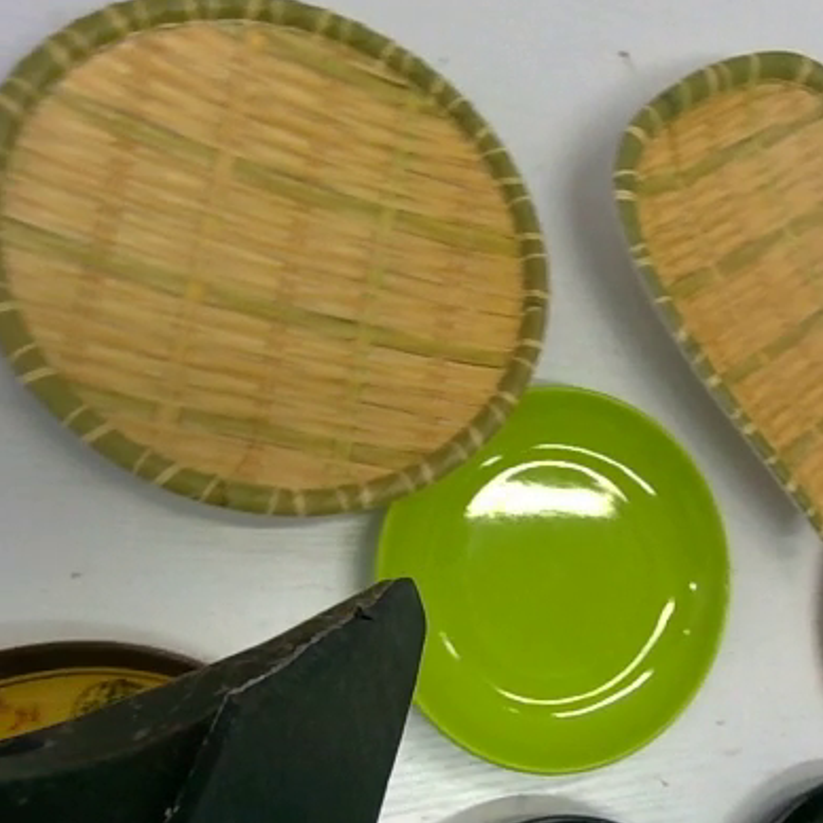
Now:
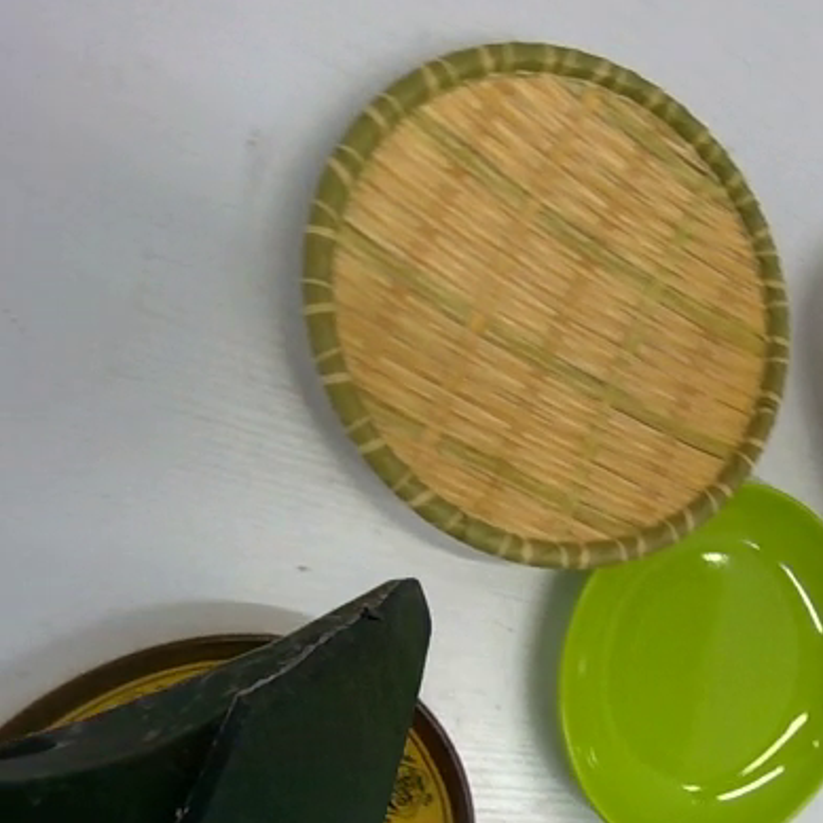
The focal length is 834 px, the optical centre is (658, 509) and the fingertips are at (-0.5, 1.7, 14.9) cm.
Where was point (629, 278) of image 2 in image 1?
[353, 211]
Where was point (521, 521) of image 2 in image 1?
[290, 475]
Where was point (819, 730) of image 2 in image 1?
[688, 616]
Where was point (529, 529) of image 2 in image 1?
[301, 481]
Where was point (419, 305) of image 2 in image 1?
[123, 286]
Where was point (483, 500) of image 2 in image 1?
[242, 463]
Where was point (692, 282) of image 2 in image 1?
[424, 200]
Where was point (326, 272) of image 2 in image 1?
[0, 272]
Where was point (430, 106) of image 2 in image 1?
[69, 81]
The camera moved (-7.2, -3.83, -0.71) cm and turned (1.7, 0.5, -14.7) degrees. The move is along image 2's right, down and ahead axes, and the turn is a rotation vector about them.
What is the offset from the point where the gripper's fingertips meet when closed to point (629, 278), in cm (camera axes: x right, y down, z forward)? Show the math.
In image 1: (353, 211)
Lens distortion: small
With the camera's turn undone = (353, 211) rotated by (-1.7, -0.5, 14.7) degrees = (430, 170)
Disparity in x = 430 - 629 = -199 px
Pixels from centre = 430 - 658 = -228 px
Depth = (focal length * move right - pixels from centre * move ahead) / disparity = (834 * (-7.2) - (-228) * (-0.71)) / (-199) = (-6004.8 - 161.88) / (-199) = -6166.68 / (-199) = 31.0 cm
Right of the camera = (x - centre x) * depth / focal length = (629 - 658) * 31.0 / 834 = -1.1 cm
Down from the camera = (y - centre y) * depth / focal length = (278 - 509) * 31.0 / 834 = -8.6 cm
Offset = (right, down, depth) - fingertips = (-1.1, -8.6, 31.0) - (-0.5, 1.7, 14.9) = (-0.6, -10.3, 16.1) cm
Would closing now pinch that exact spot? no
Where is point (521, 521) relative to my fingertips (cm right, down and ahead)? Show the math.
In image 1: (290, 475)
Lens distortion: small
With the camera's turn undone = (290, 475) rotated by (-1.7, -0.5, 14.7) degrees = (300, 406)
Disparity in x = 300 - 521 = -221 px
Pixels from centre = 300 - 658 = -358 px
Depth = (focal length * move right - pixels from centre * move ahead) / disparity = (834 * (-7.2) - (-358) * (-0.71)) / (-221) = (-6004.8 - 254.18) / (-221) = -6258.98 / (-221) = 28.3 cm
Right of the camera = (x - centre x) * depth / focal length = (521 - 658) * 28.3 / 834 = -4.6 cm
Down from the camera = (y - centre y) * depth / focal length = (521 - 509) * 28.3 / 834 = 0.4 cm
Offset = (right, down, depth) - fingertips = (-4.6, 0.4, 28.3) - (-0.5, 1.7, 14.9) = (-4.1, -1.3, 13.4) cm
Would closing now pinch that exact spot? no
